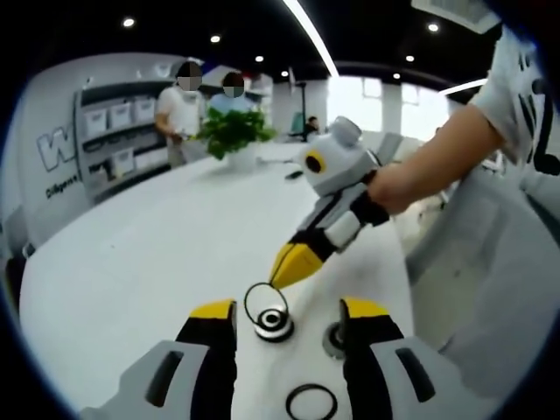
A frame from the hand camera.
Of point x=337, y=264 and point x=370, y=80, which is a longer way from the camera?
point x=370, y=80
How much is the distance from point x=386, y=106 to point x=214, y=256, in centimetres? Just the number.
548.6
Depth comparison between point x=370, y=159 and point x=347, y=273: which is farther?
point x=347, y=273
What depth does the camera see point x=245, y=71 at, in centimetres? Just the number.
332.7
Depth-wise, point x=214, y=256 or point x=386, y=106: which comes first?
point x=214, y=256
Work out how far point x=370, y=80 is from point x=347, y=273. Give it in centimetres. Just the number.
560.9
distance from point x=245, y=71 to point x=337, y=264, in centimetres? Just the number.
472.0
